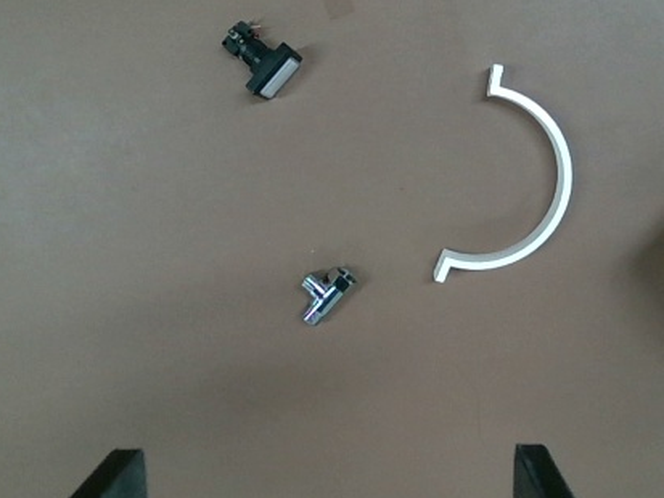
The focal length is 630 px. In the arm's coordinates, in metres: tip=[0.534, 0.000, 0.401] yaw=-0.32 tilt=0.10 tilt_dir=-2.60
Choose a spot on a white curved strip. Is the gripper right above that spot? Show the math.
White curved strip: pixel (452, 259)
Spot straight below the gripper: (392, 219)
Gap right in the picture ~ 0.053 m
Gap up in the picture ~ -0.033 m
Picture right, in the arm's axes = (cos(yaw), sin(yaw)) = (cos(-0.32), sin(-0.32)) = (0.949, -0.315)
Picture up, in the arm's axes = (-sin(yaw), cos(yaw)) = (0.315, 0.949)
Move = gap right * picture right + gap up * picture up = 0.053 * (0.949, -0.315) + (-0.033) * (0.315, 0.949) = (0.040, -0.048) m
Target = tip + move = (0.534, 0.000) + (0.040, -0.048) = (0.574, -0.048) m
Distance to move = sqrt(0.040**2 + (-0.048)**2) = 0.062 m
Lined up (within 0.02 m)? 0.062 >= 0.02, so no
